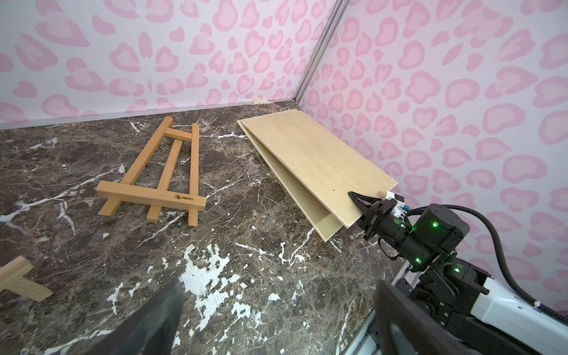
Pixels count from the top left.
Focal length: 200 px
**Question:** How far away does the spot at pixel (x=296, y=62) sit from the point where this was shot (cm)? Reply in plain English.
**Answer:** Its depth is about 77.8 cm.

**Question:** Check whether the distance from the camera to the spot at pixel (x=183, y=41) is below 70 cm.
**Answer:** yes

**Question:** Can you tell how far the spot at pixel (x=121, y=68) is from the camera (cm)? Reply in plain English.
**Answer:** Approximately 47.4 cm.

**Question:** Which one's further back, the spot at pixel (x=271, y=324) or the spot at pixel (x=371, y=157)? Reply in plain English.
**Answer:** The spot at pixel (x=371, y=157) is farther.

